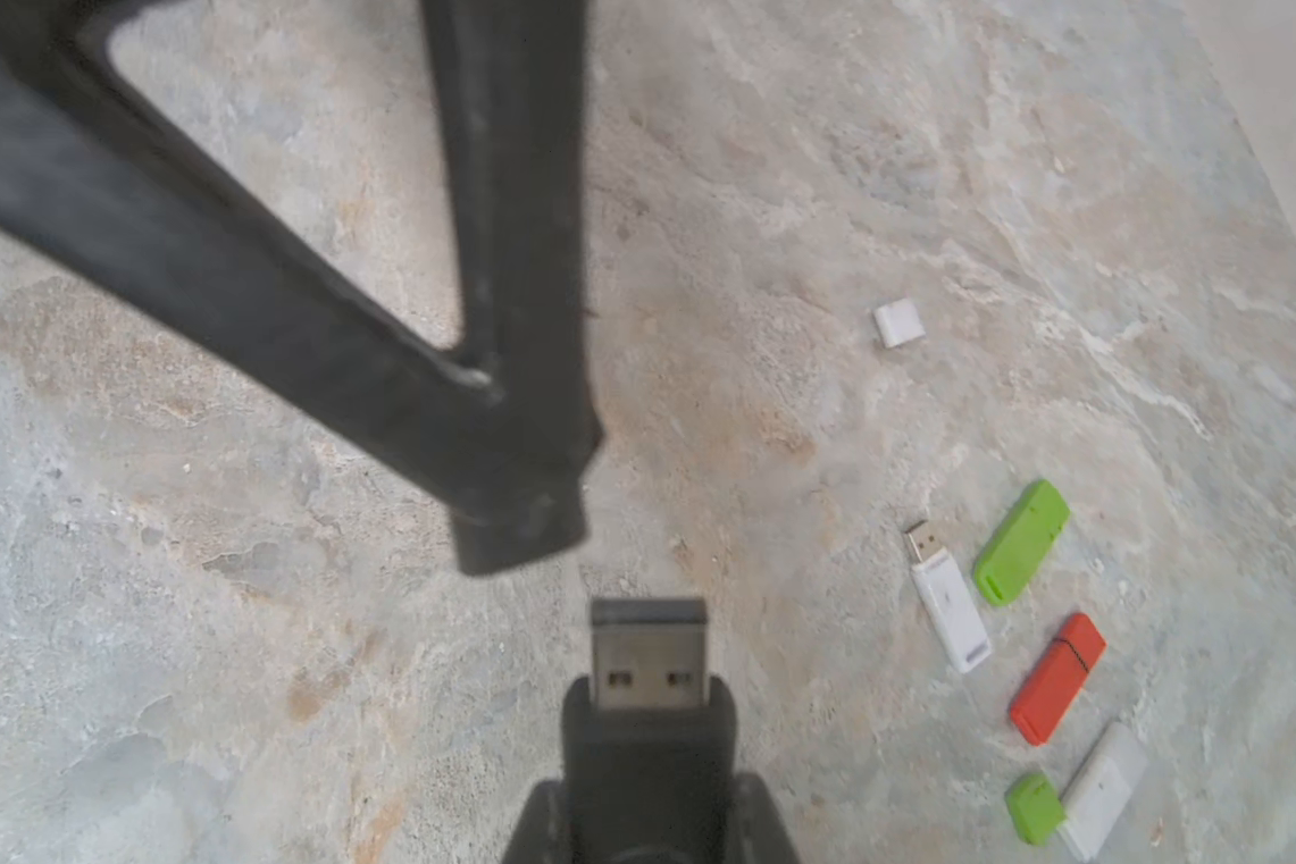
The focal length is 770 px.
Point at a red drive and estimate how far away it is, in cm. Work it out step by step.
Position in the image: (1050, 690)
Edge pixels: (1021, 733), (1094, 624)
Span in the image = sqrt((1094 - 1021)**2 + (733 - 624)**2) = 131 px
Real span ~ 5.7 cm
Distance = focal length * real span / span in the image = 770 * 5.7 / 131 = 33.5 cm
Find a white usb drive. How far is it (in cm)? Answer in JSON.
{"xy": [943, 586], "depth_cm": 30.2}
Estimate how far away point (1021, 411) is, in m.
0.349
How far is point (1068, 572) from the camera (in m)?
0.339
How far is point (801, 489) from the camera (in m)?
0.297
